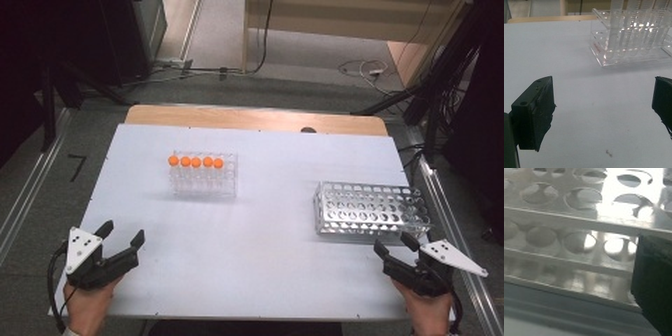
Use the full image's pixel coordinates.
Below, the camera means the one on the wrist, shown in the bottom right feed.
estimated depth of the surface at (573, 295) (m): 0.181
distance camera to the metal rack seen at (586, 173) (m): 0.161
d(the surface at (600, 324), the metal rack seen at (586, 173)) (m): 0.091
